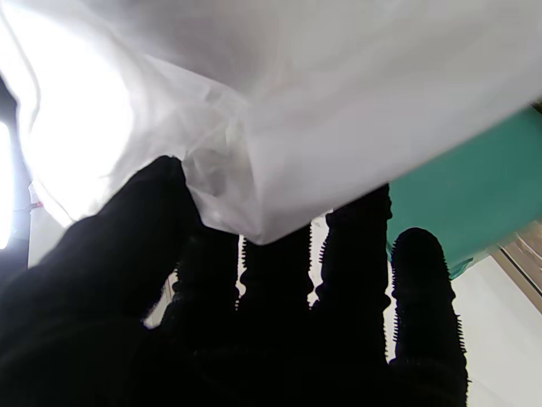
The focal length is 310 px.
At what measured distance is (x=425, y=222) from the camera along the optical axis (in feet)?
0.746

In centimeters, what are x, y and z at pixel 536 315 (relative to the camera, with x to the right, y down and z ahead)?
(39.6, 16.7, 47.8)

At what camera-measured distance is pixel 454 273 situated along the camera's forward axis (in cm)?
26.4

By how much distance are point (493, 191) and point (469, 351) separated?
0.384m

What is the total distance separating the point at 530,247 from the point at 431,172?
9.38 inches

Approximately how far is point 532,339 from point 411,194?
41.7 cm

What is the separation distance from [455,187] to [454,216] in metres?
0.022

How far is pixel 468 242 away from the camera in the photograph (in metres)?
0.234

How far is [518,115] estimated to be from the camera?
23.4 centimetres

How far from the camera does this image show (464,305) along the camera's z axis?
1.695ft

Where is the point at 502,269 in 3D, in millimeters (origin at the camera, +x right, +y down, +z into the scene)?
(371, 107, 516)

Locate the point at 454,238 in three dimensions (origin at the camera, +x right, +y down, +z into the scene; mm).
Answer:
(130, 25, 227)

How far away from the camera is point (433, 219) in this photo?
22.7 cm

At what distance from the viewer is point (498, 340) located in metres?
0.482

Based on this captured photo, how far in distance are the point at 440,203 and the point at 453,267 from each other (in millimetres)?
57

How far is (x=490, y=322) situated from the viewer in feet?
1.624

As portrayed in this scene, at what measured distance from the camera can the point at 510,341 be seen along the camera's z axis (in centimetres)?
47.7
